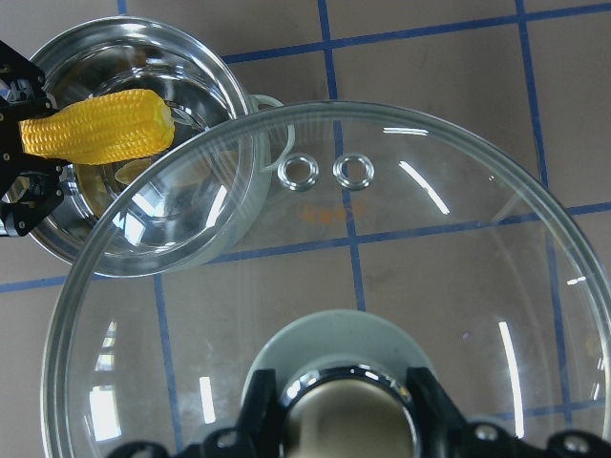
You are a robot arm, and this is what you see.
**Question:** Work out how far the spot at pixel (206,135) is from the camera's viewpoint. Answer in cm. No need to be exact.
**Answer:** 20

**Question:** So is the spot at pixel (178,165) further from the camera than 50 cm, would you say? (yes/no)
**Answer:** no

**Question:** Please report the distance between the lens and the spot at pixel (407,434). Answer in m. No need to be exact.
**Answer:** 0.12

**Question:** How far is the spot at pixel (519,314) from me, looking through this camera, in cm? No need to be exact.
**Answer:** 45

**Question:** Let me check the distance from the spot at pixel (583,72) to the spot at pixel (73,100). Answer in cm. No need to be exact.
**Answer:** 58

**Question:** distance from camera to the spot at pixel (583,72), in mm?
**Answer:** 526

